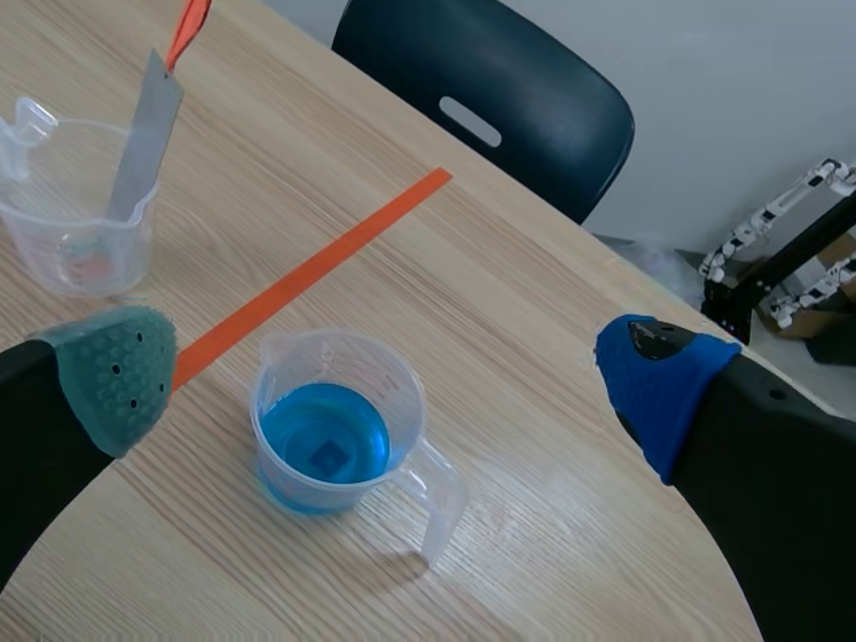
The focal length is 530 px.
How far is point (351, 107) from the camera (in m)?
0.568
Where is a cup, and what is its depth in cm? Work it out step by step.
Location: (361, 367)
Endpoints: (329, 511), (392, 351)
Apparent size = sqrt((392 - 329)^2 + (511 - 351)^2) = 172 px
Real size: about 9.6 cm
Distance from the camera = focal length * real size / apparent size = 530 * 9.6 / 172 = 29.6 cm
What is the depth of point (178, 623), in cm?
26.9
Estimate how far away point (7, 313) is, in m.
0.327
